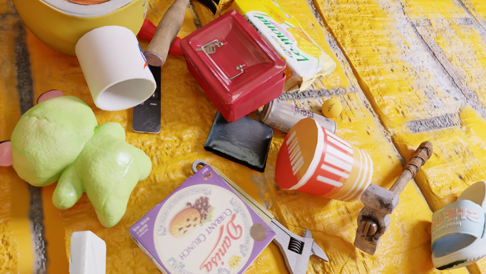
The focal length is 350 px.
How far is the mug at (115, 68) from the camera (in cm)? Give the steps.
Edges: (100, 27), (130, 107)
Actual size ≈ 13.1 cm
Apparent size = √((130 - 100)² + (107 - 27)²) = 85 px
Distance = focal length × actual size / apparent size = 350 × 13.1 / 85 = 53.9 cm
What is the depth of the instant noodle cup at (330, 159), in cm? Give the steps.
Edges: (278, 152), (373, 171)
Actual size ≈ 16.4 cm
Apparent size = √((373 - 278)² + (171 - 152)²) = 97 px
Distance = focal length × actual size / apparent size = 350 × 16.4 / 97 = 59.2 cm
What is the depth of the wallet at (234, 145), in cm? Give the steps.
Edges: (210, 127), (268, 150)
Actual size ≈ 11.0 cm
Apparent size = √((268 - 210)² + (150 - 127)²) = 62 px
Distance = focal length × actual size / apparent size = 350 × 11.0 / 62 = 62.1 cm
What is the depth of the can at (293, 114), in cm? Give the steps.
Edges: (264, 106), (335, 133)
Actual size ≈ 14.2 cm
Apparent size = √((335 - 264)² + (133 - 106)²) = 76 px
Distance = focal length × actual size / apparent size = 350 × 14.2 / 76 = 65.4 cm
